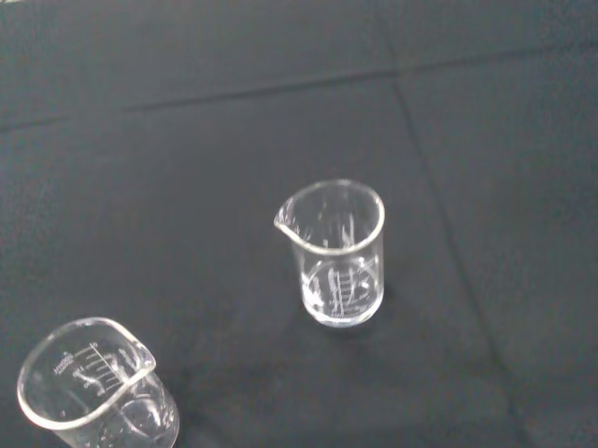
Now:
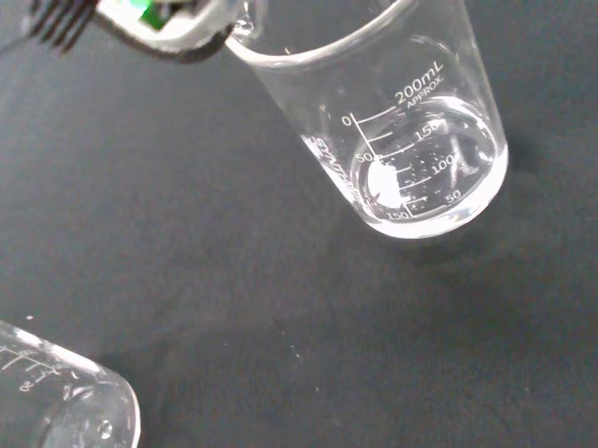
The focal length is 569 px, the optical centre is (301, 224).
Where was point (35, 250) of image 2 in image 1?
[62, 306]
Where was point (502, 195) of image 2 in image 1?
[377, 311]
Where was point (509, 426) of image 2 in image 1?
[380, 414]
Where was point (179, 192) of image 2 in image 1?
[184, 281]
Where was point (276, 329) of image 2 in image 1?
[261, 368]
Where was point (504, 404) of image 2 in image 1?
[377, 405]
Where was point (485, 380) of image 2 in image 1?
[370, 395]
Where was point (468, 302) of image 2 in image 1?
[362, 360]
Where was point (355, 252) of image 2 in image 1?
[304, 331]
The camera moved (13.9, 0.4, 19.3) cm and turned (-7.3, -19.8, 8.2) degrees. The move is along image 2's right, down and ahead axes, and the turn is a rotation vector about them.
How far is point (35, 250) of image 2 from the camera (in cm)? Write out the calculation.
In image 1: (62, 306)
Lens distortion: small
Without the rotation = (62, 306) rotated by (7.3, 19.8, -8.2) degrees = (280, 246)
Disparity in x = 280 - 35 = 245 px
Pixels from centre = 280 - 301 = -21 px
Depth = (focal length * move right - pixels from centre * move ahead) / disparity = (569 * 13.9 - (-21) * 19.3) / 245 = (7909.1 - (-405.3)) / 245 = 8314.4 / 245 = 33.9 cm
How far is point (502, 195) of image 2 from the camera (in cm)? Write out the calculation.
In image 1: (377, 311)
Lens distortion: small
Without the rotation = (377, 311) rotated by (7.3, 19.8, -8.2) degrees = (602, 215)
Disparity in x = 602 - 502 = 100 px
Pixels from centre = 602 - 301 = 301 px
Depth = (focal length * move right - pixels from centre * move ahead) / disparity = (569 * 13.9 - 301 * 19.3) / 100 = (7909.1 - 5809.3) / 100 = 2099.8 / 100 = 21.0 cm
